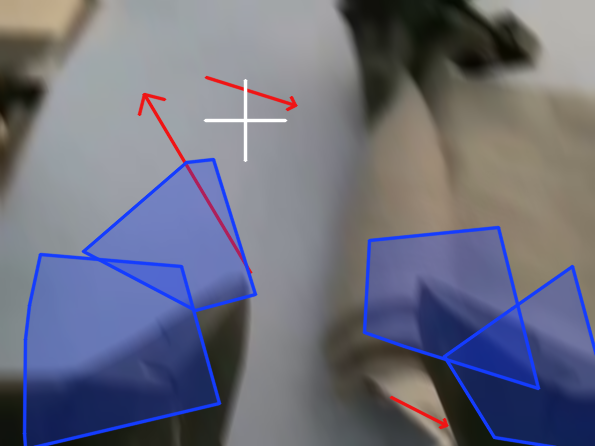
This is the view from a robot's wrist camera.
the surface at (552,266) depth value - 8 in
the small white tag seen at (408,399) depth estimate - 5 in
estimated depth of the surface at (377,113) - 9 in
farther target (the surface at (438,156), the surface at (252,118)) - The surface at (252,118)
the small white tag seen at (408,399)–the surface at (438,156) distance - 5 in
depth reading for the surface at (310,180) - 9 in
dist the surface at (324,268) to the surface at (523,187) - 5 in
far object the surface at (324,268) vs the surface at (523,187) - The surface at (523,187)
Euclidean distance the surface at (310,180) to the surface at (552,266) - 5 in
